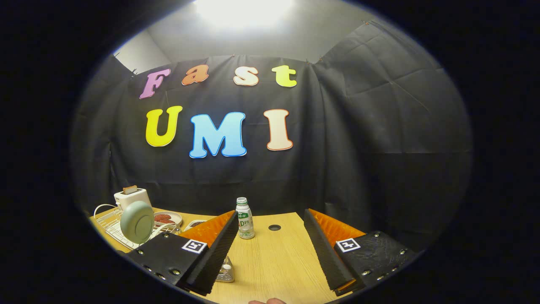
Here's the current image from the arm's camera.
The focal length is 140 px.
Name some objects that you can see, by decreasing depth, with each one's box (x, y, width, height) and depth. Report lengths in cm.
1. blue letter M: [189, 112, 58, 46], 76.7 cm
2. white plate: [154, 212, 29, 16], 50.6 cm
3. white green bottle: [236, 197, 19, 42], 42.4 cm

